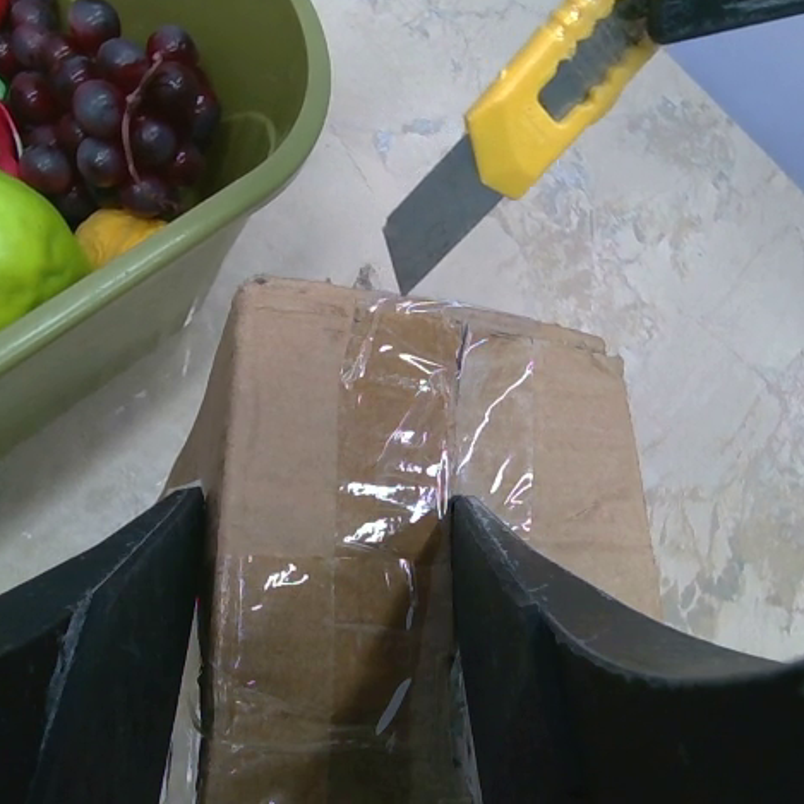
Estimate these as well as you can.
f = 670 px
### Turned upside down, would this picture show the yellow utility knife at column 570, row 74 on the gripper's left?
yes

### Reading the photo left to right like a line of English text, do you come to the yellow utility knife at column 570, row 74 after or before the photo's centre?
after

